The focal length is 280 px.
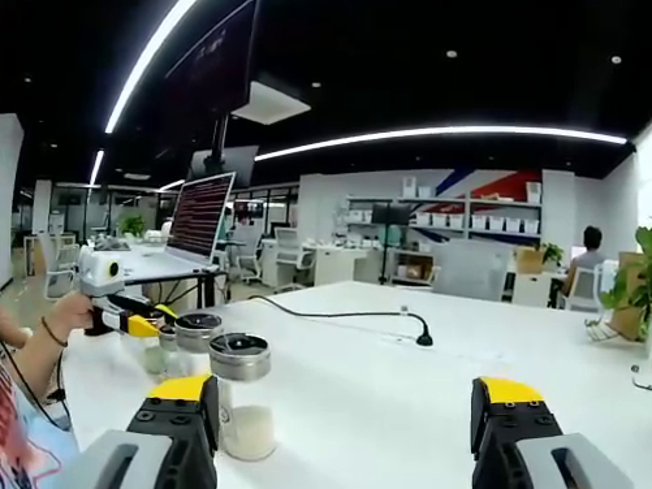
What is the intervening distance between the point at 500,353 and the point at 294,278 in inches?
157.08

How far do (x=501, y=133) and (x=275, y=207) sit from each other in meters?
4.736

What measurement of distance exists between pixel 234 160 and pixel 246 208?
12.448ft

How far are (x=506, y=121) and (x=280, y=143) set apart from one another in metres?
3.869

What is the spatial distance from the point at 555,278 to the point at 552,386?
107.55 inches

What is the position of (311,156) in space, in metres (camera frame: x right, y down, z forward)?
(-0.318, -1.854, 5.576)

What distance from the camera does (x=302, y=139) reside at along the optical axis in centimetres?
467.3

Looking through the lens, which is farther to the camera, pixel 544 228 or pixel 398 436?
pixel 544 228

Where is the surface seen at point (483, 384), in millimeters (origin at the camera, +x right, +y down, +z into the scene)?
(63, 57, 87)

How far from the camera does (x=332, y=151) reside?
5.337 meters

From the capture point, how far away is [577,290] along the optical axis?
164.2cm

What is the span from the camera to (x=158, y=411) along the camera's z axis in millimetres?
67

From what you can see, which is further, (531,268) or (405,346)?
(531,268)

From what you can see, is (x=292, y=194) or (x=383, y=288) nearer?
(x=383, y=288)

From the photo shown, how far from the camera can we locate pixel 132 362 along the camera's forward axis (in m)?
0.339

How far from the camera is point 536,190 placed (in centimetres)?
383.7

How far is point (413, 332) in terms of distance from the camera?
0.611 meters

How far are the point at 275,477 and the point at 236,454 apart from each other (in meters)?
0.045

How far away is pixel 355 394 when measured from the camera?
340mm

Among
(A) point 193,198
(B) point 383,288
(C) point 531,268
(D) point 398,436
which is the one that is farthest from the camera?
(C) point 531,268

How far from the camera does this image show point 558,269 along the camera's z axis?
7.372ft

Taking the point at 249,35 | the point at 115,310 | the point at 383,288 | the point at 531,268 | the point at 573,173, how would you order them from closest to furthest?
the point at 115,310, the point at 249,35, the point at 383,288, the point at 531,268, the point at 573,173

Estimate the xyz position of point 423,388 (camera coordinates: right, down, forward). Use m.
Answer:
(0.144, 0.217, 0.353)
